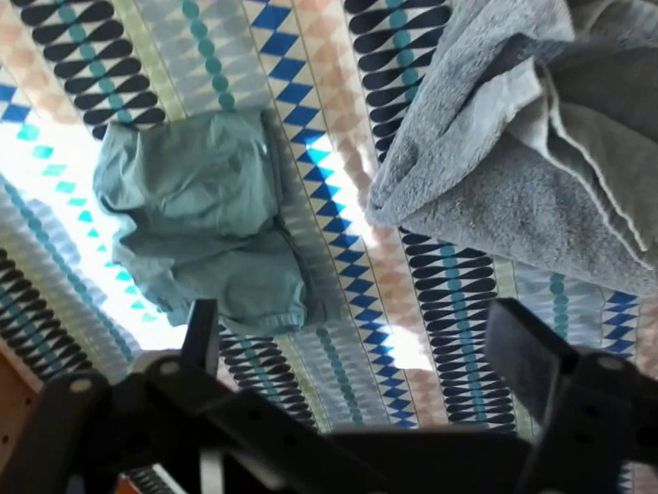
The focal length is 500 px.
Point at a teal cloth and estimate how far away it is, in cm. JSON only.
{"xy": [188, 177], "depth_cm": 54.7}
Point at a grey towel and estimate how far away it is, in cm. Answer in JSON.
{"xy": [538, 169], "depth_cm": 49.3}
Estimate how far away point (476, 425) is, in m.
0.790
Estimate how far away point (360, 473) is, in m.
0.075
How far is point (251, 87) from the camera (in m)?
0.519
